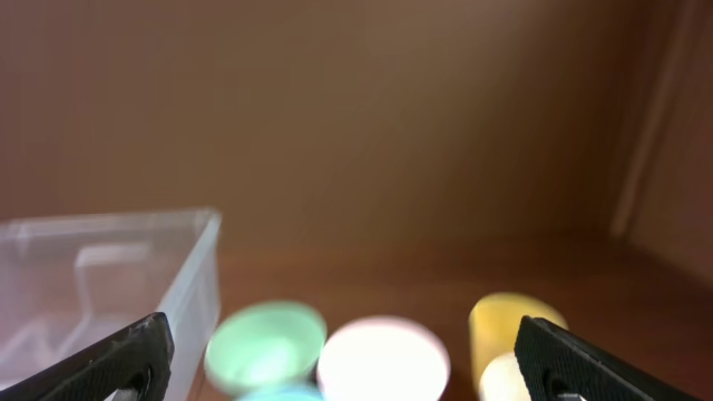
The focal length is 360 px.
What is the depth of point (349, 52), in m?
0.546
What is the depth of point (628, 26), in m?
0.572
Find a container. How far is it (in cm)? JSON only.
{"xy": [265, 344], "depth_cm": 41.9}
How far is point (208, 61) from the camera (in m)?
0.533
